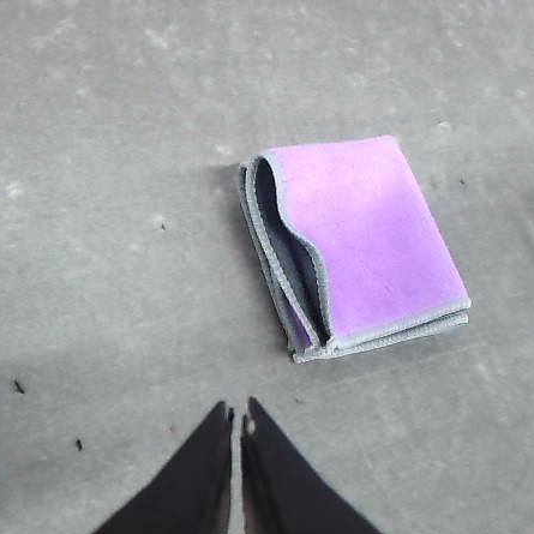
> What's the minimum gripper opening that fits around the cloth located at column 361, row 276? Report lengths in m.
Around 0.112 metres, I'd say.
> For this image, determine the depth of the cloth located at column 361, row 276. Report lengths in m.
It's 0.313 metres away.
